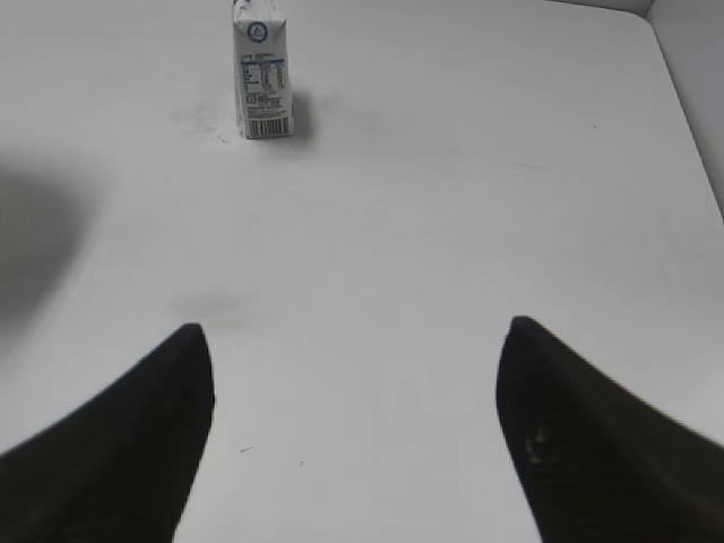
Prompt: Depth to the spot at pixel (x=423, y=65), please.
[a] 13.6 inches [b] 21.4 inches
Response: b

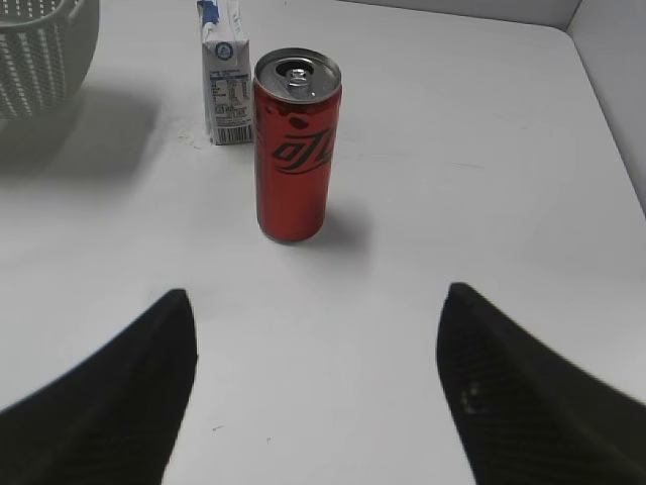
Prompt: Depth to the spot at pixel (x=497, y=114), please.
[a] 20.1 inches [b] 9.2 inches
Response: a

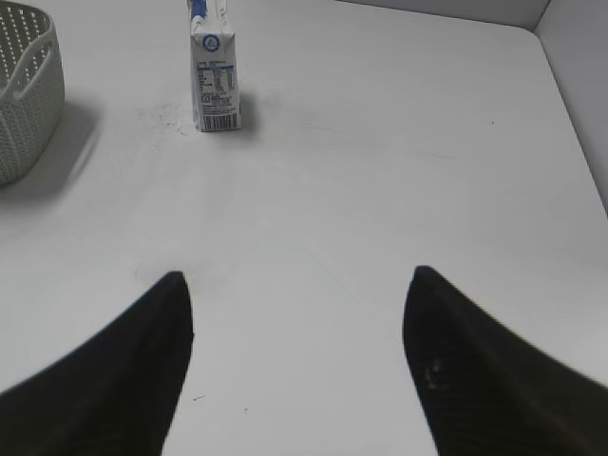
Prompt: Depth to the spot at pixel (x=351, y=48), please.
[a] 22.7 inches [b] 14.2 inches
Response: a

